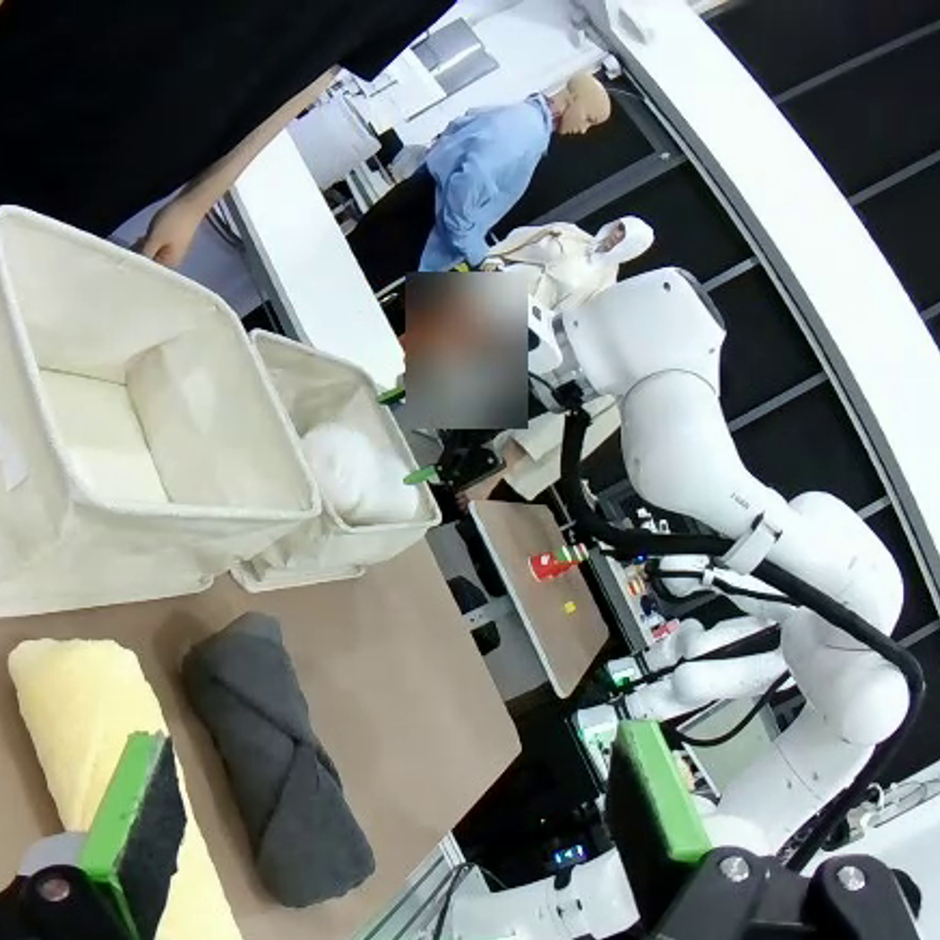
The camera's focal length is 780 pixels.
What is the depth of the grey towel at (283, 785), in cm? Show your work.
True span ~ 20.6 cm
Edge pixels: (219, 629), (330, 898)
Span in pixels = sqrt((330 - 219)**2 + (898 - 629)**2) = 291 px
Distance from the camera = focal length * true span / span in pixels = 780 * 20.6 / 291 = 55.2 cm
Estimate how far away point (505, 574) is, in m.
2.051
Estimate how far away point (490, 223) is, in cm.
210.2
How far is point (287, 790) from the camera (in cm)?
51.5
